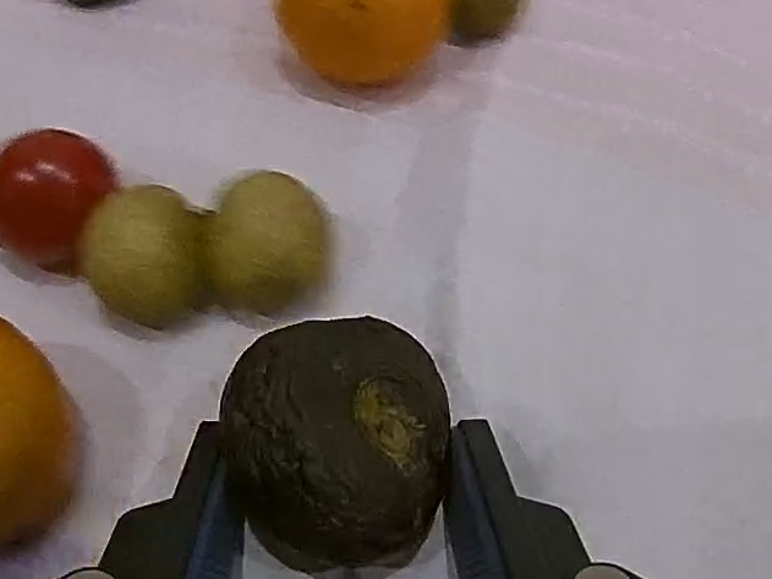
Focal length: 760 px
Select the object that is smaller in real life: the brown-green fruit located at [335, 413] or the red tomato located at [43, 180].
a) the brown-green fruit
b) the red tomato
b
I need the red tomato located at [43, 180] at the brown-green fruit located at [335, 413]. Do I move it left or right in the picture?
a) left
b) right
b
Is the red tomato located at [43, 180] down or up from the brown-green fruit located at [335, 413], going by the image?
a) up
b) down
a
